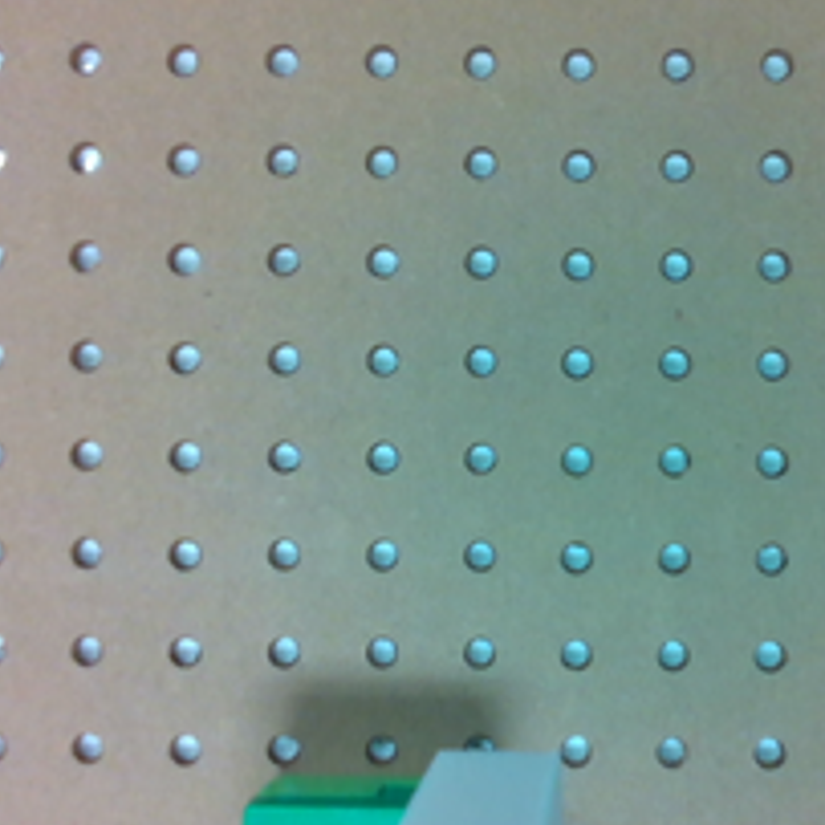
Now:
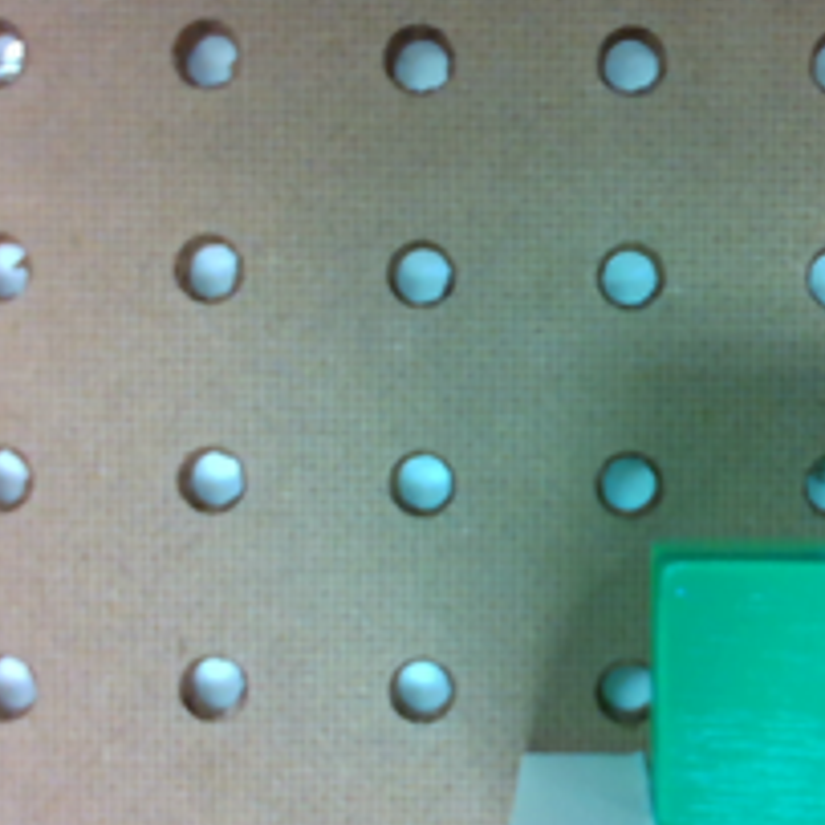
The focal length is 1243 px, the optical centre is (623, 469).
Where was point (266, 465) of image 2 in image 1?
[112, 740]
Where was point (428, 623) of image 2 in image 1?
[188, 814]
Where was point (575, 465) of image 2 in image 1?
[257, 739]
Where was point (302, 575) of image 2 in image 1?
[129, 791]
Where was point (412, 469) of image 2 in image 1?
[181, 741]
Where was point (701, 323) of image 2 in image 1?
[317, 672]
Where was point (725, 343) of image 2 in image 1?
[328, 681]
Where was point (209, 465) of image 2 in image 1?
[87, 739]
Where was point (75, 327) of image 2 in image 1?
[25, 677]
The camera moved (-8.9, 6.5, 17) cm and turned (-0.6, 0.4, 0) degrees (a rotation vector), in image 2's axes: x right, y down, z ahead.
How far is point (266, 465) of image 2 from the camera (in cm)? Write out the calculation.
In image 1: (112, 740)
Lens distortion: small
Without the rotation = (112, 740) rotated by (0.6, -0.4, 0) degrees = (103, 727)
Shift in y = 727 - 465 = 262 px
Pixels from centre = 727 - 469 = 258 px
Depth = (focal length * move down - pixels from centre * move ahead) / shift = (1243 * 6.5 - 258 * 17) / 262 = (8079.5 - 4386) / 262 = 3693.5 / 262 = 14.1 cm
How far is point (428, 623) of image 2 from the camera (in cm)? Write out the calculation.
In image 1: (188, 814)
Lens distortion: small
Without the rotation = (188, 814) rotated by (0.6, -0.4, 0) degrees = (179, 801)
Shift in x = 179 - 428 = -249 px
Pixels from centre = 179 - 623 = -444 px
Depth = (focal length * move right - pixels from centre * move ahead) / shift = (1243 * (-8.9) - (-444) * 17) / (-249) = (-11062.7 - (-7548)) / (-249) = -3514.7 / (-249) = 14.1 cm
